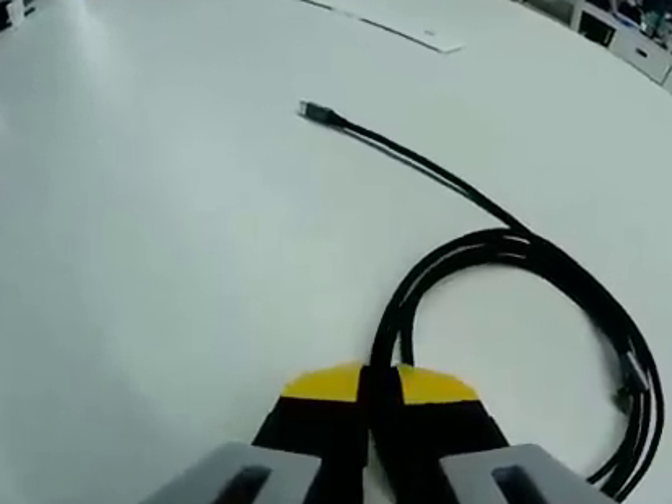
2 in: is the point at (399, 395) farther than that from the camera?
Yes
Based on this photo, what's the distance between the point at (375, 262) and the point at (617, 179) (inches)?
Approximately 9.5 in.
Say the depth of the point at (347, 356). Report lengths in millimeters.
About 137 mm.
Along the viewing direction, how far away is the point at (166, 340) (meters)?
I'd estimate 0.134 m.
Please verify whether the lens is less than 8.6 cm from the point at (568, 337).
No
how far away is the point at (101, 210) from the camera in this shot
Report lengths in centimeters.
Maybe 16.9 cm.
